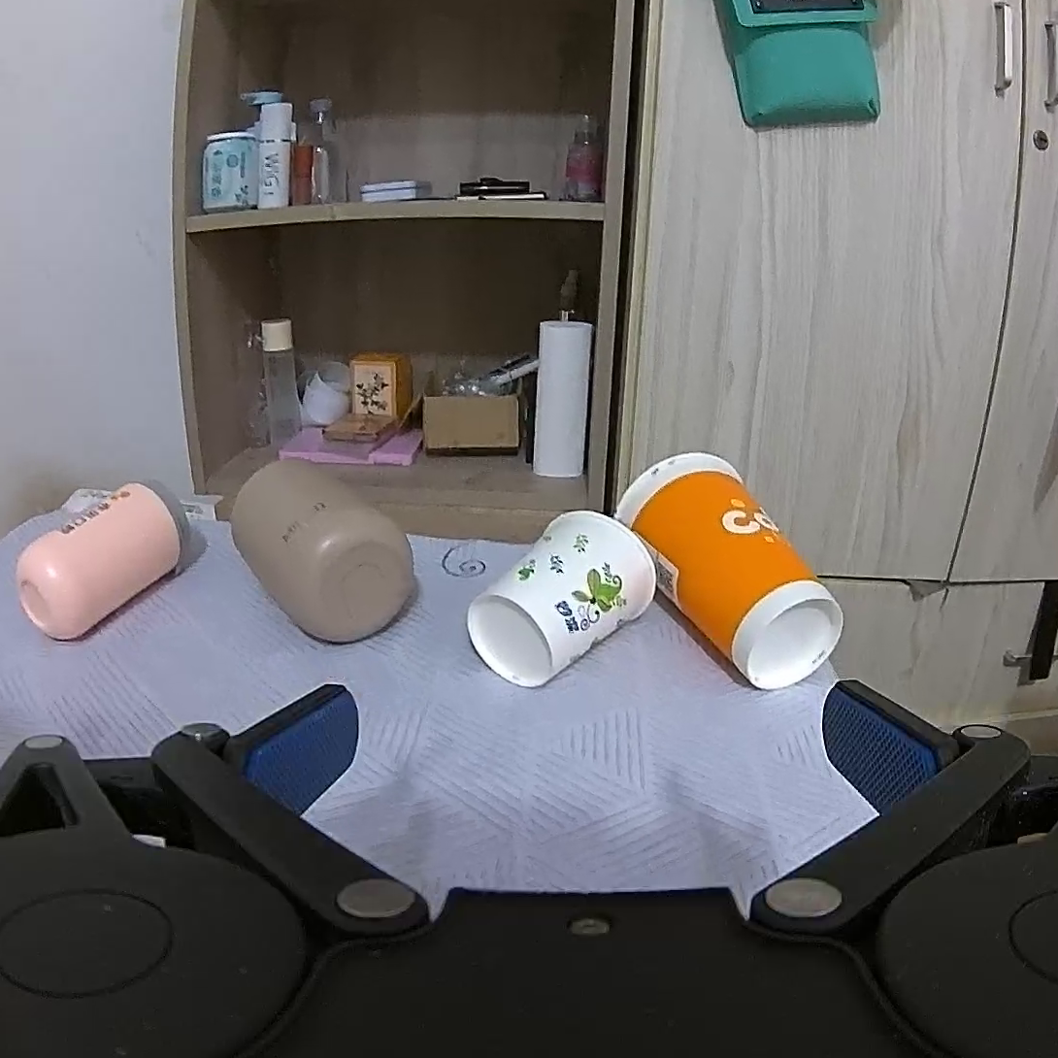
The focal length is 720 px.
Input: Starting above the taupe cup at pixel (319, 551), does the gripper need to move right in the image to reach the white floral paper cup at pixel (562, 596)?
Output: Yes.
Input: Would the claim 'the white floral paper cup at pixel (562, 596) sits to the left of the orange paper cup at pixel (727, 567) from the camera's view' be accurate?
Output: Yes.
Input: Asked to hand over the left-hand one of the two as seen in the picture, which would you give, the taupe cup at pixel (319, 551) or the pink cup at pixel (100, 569)?
Output: The pink cup.
Input: After releasing the orange paper cup at pixel (727, 567), which way in the camera image should the wrist move to get to the pink cup at pixel (100, 569), left or right?
Output: Left.
